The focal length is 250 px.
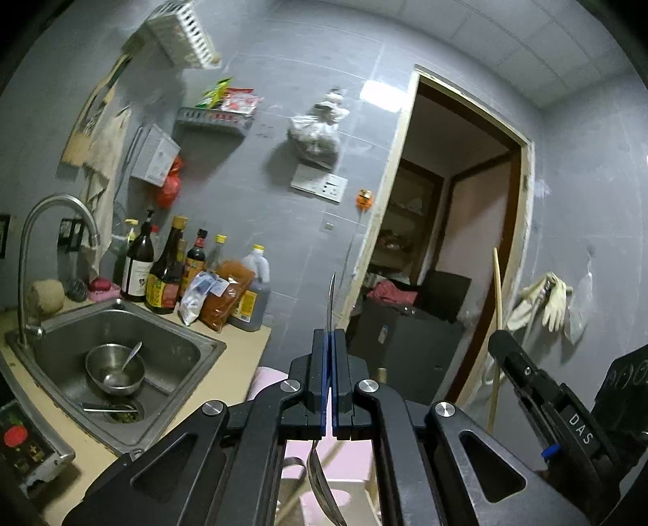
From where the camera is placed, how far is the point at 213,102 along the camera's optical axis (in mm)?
625

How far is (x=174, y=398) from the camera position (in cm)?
30.3

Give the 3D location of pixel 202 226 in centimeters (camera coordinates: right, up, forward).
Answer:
(-41.4, 15.6, 75.7)

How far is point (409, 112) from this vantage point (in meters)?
0.797

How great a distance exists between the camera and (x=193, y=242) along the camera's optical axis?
2.488ft

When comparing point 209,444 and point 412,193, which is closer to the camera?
point 209,444

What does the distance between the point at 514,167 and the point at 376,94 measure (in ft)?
2.770

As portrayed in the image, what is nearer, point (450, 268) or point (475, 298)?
point (475, 298)

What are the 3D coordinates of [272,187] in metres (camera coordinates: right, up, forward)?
(-0.173, 0.279, 0.768)

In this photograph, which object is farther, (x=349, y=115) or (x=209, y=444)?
(x=349, y=115)

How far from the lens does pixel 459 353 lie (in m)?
1.277

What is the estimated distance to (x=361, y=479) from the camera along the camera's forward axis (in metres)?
0.150

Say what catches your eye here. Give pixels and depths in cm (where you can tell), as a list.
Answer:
- chopstick (497, 291)
- open doorway (441, 251): 192.5 cm
- thin metal utensil (331, 299)
- faucet (24, 257)
- steel sink (178, 351): 50.9 cm

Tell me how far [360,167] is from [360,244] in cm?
26.7

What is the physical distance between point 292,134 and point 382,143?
33.3 centimetres

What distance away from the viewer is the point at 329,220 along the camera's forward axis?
2.615 ft

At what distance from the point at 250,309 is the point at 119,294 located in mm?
408

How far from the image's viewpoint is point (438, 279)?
5.298ft
